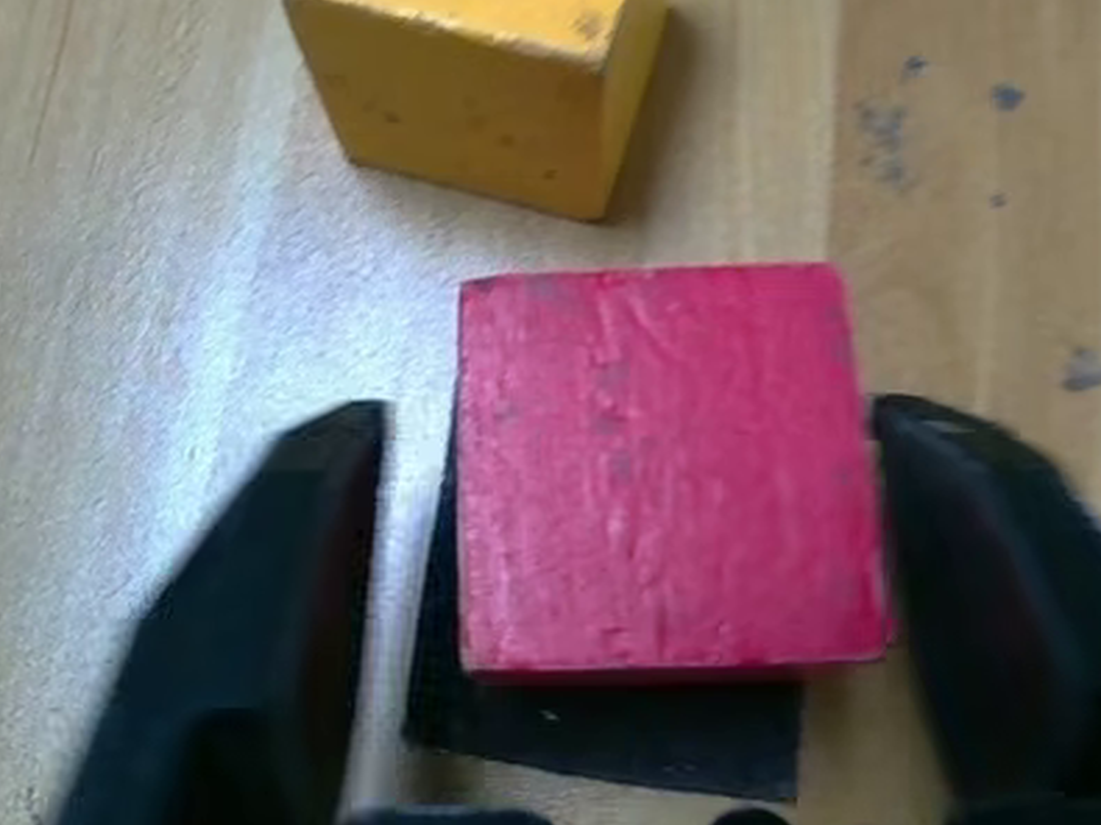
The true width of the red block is 40 millimeters.
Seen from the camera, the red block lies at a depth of 105 millimeters.
